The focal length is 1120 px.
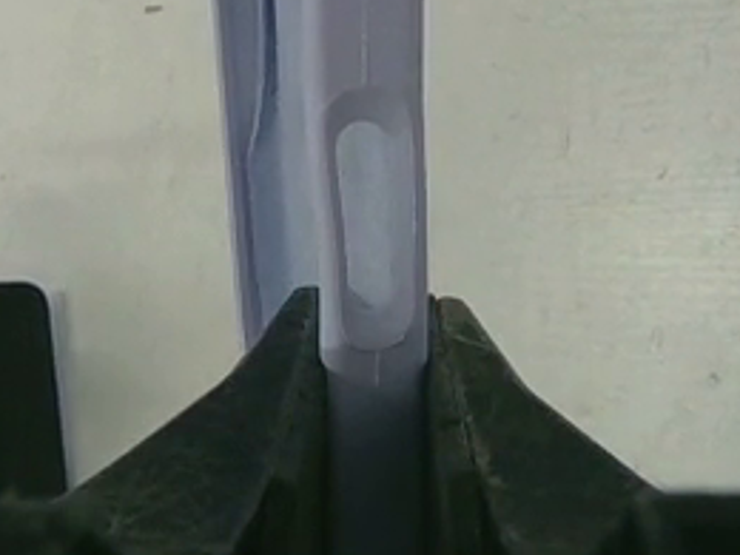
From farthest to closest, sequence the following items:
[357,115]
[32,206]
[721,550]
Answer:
1. [32,206]
2. [357,115]
3. [721,550]

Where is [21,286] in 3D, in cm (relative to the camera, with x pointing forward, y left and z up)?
(51.5, 15.8, -0.3)

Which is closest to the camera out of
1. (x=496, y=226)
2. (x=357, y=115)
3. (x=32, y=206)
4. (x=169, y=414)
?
(x=357, y=115)

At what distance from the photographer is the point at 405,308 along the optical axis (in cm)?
11.4

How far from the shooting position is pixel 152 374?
0.478 metres

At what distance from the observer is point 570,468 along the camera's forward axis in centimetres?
8.9

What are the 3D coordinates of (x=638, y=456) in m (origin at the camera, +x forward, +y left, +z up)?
(0.342, -0.081, -0.054)

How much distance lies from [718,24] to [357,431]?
10.30 inches

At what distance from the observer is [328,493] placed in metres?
0.118

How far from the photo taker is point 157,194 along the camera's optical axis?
48.7 cm

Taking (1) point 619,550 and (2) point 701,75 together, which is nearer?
(1) point 619,550

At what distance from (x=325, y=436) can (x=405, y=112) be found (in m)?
0.034

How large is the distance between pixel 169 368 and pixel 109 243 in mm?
70

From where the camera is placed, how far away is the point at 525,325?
0.370 metres

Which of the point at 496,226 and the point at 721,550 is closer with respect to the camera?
the point at 721,550

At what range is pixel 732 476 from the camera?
324 millimetres

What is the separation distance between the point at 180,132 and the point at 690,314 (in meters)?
0.241

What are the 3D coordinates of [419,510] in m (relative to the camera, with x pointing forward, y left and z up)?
(0.120, -0.005, -0.024)

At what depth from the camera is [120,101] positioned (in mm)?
508

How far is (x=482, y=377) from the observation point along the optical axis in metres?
0.112

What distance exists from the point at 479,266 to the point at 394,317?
0.888 ft

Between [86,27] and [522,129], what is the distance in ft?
0.826
